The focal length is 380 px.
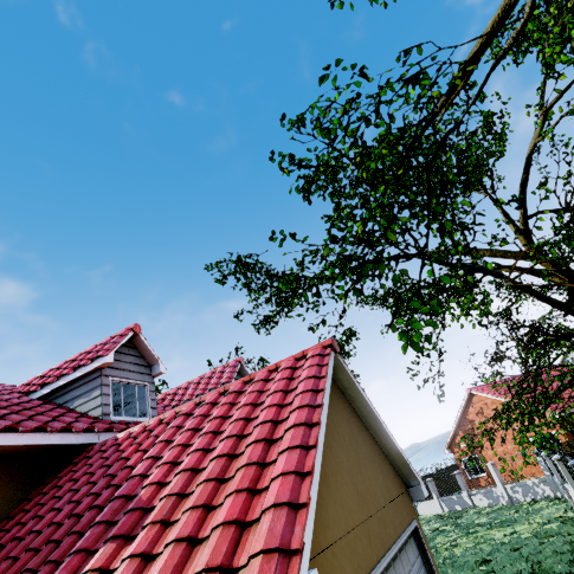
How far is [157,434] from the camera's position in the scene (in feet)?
22.9

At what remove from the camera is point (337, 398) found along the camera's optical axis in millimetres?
6813

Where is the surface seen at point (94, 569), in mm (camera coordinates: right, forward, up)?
(-1959, 4138, -2846)

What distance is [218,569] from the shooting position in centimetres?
326

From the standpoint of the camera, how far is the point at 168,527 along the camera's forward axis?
427cm

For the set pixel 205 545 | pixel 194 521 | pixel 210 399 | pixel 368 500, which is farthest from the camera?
pixel 210 399

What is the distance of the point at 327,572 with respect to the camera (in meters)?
3.94

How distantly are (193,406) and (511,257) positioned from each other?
415 inches

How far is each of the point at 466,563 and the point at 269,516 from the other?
1610cm

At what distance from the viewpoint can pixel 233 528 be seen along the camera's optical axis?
3612 mm

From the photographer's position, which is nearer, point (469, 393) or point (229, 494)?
point (229, 494)

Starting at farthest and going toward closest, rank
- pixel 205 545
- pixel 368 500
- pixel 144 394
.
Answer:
pixel 144 394 → pixel 368 500 → pixel 205 545

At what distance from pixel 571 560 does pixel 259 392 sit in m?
12.5

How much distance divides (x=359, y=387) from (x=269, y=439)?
2971 millimetres

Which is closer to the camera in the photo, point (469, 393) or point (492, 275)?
point (492, 275)

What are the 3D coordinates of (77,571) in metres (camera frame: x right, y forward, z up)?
(-2.26, 4.40, -3.04)

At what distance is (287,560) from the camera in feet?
9.98

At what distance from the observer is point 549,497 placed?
2199cm

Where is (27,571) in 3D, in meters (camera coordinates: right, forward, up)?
(-3.09, 4.87, -3.36)

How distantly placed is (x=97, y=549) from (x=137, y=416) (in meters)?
6.48

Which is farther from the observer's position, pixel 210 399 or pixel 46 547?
pixel 210 399

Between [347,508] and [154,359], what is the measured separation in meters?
8.34

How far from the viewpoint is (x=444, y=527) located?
963 inches
